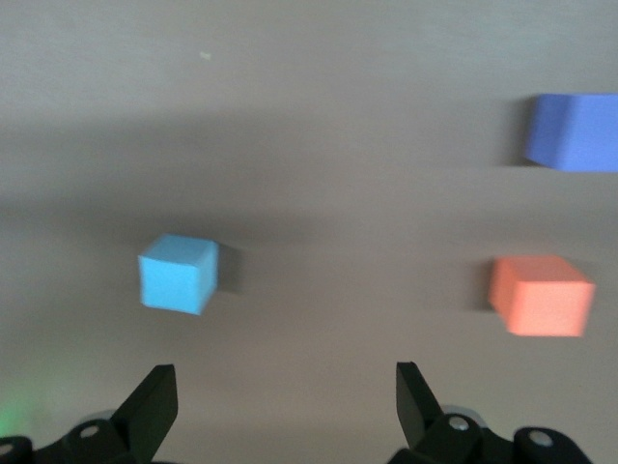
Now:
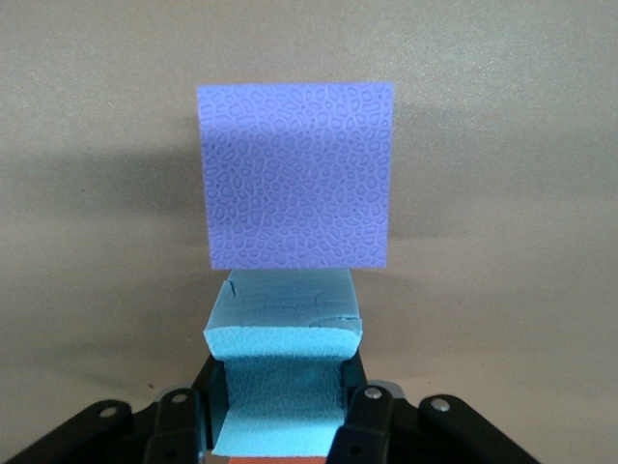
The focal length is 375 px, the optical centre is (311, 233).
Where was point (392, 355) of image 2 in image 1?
[596, 224]
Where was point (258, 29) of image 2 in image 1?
[569, 53]
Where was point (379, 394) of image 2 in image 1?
on the gripper
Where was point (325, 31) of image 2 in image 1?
[605, 54]
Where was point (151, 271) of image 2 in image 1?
[479, 175]
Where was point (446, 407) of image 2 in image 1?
on the gripper
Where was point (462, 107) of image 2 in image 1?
out of view
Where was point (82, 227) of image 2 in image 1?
[449, 152]
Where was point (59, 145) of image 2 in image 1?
[450, 110]
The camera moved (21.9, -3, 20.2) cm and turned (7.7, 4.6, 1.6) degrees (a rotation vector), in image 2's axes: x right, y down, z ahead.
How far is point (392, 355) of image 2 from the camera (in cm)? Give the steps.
Match in image 1: (596, 224)
Lens distortion: small
Corrected for the turn = (596, 224) rotated by (-7.7, -4.6, -1.6) degrees = (553, 267)
Shift in x = 553 − 392 = 161 px
Pixels from centre = 553 − 311 = 242 px
Depth = (focal length × move right − pixels from centre × move ahead) / shift = (375 × 21.9 − 242 × 20.2) / 161 = (8212.5 − 4888.4) / 161 = 3324.1 / 161 = 20.6 cm
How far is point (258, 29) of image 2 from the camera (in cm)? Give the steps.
Match in image 1: (569, 53)
Lens distortion: small
Corrected for the turn = (569, 53) rotated by (-7.7, -4.6, -1.6) degrees = (511, 112)
Shift in x = 511 − 258 = 253 px
Pixels from centre = 511 − 311 = 200 px
Depth = (focal length × move right − pixels from centre × move ahead) / shift = (375 × 21.9 − 200 × 20.2) / 253 = (8212.5 − 4040) / 253 = 4172.5 / 253 = 16.5 cm
